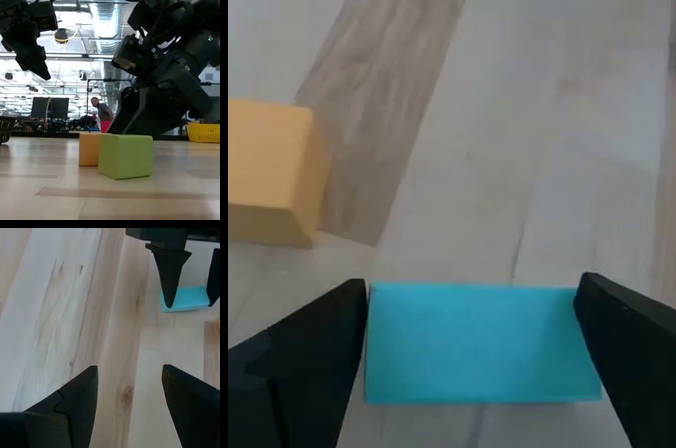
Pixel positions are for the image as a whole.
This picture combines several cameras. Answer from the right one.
To line the gripper up with the orange block at (252, 171), it needs to move 0.05 m left.
